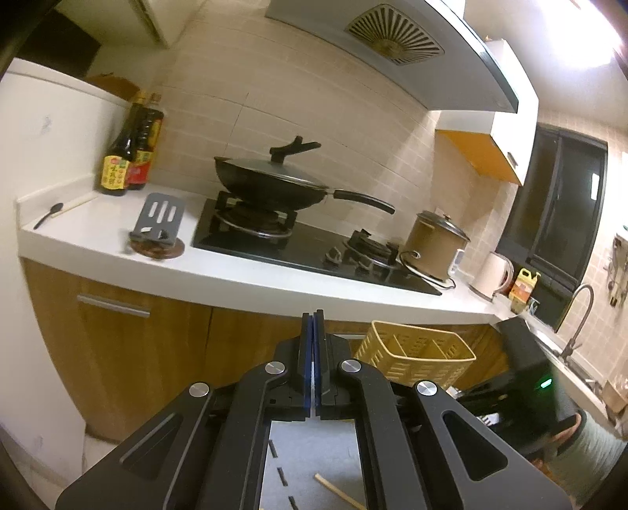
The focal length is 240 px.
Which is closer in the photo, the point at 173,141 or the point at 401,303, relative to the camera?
the point at 401,303

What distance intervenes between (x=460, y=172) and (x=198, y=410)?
61.72 inches

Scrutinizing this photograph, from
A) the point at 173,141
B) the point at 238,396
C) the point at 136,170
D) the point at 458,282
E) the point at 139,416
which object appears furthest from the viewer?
the point at 458,282

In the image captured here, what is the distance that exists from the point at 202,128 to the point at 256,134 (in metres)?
0.200

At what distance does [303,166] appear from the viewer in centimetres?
88.3

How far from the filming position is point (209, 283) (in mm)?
323

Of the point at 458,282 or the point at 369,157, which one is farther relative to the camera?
the point at 458,282

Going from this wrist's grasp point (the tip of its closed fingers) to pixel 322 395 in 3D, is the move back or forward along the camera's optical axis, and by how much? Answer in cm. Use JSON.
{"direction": "back", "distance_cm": 6.3}

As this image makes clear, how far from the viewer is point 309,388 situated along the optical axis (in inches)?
2.81

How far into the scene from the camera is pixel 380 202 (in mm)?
621

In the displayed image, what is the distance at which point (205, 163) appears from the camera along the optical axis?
74.5 cm

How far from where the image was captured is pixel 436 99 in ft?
2.668

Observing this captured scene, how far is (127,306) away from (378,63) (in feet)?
3.760

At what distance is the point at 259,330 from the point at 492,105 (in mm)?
1095

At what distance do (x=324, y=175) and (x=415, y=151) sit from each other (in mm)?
508

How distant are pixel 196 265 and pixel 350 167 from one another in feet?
2.643

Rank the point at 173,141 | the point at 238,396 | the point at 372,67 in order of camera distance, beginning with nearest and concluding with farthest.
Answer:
1. the point at 238,396
2. the point at 173,141
3. the point at 372,67

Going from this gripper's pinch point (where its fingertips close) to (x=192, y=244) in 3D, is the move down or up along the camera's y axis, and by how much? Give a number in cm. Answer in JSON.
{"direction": "up", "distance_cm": 6.2}

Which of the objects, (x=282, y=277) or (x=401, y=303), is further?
(x=401, y=303)

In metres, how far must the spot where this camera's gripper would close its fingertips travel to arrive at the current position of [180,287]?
0.260

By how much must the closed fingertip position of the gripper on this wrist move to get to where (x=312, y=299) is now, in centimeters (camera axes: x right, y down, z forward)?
(-0.1, 3.0, 26.8)

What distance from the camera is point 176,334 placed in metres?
0.349

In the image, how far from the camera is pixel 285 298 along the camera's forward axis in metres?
0.378

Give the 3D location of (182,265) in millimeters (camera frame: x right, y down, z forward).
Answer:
(-189, 7, 311)

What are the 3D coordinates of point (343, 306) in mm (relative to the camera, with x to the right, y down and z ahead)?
(54, 83, 429)

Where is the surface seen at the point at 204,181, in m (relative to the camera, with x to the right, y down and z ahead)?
(-0.391, -0.283, 0.770)

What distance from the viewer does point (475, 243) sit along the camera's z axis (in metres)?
1.246
